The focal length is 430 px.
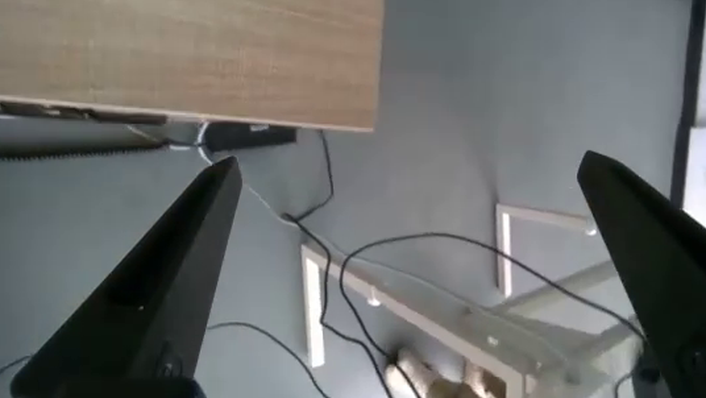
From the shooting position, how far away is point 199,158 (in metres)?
0.955

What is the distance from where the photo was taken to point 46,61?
24.3cm

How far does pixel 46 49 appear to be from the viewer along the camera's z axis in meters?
0.242

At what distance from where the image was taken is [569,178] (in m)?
1.630
